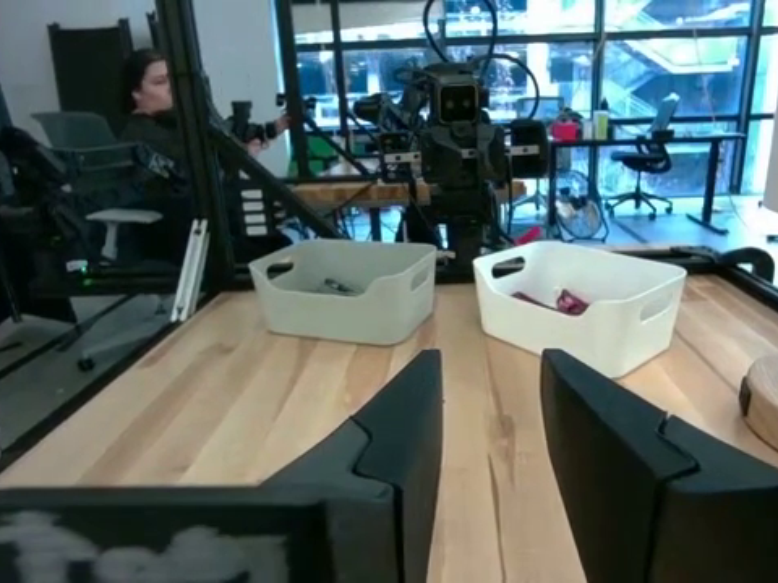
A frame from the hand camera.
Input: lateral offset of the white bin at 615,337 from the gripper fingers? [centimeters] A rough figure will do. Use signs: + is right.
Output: 13
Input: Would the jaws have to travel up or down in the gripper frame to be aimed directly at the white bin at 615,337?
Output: down
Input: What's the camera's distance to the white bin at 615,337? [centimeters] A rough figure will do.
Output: 46
